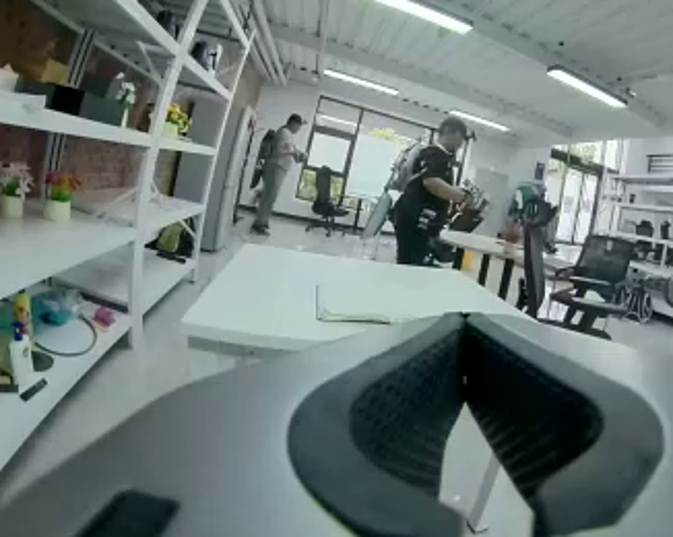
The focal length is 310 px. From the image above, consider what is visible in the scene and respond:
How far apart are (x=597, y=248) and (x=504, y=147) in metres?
2.730

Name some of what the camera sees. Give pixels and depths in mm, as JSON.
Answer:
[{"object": "open notebook", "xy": [382, 304], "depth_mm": 808}]

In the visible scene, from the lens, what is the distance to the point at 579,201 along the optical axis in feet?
12.216

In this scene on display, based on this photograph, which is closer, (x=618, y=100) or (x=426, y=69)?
(x=618, y=100)

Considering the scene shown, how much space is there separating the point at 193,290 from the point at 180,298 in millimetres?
174

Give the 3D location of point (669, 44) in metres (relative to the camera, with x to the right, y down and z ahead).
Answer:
(2.783, -1.791, 1.141)

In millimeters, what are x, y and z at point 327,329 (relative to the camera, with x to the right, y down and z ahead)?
(-19, 118, 650)

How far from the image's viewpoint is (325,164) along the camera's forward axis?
5.172 metres

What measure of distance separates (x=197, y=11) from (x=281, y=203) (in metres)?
4.399

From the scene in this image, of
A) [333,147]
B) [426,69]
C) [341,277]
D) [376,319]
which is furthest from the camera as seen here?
[333,147]

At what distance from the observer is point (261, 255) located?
1.049 meters

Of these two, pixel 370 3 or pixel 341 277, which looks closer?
pixel 341 277

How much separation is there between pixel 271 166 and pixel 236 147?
121.7 cm

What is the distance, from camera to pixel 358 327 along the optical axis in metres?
0.677

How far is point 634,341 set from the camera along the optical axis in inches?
82.53

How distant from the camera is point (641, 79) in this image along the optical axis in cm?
177.7

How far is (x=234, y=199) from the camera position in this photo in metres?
3.616

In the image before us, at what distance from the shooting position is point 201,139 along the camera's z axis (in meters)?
3.012
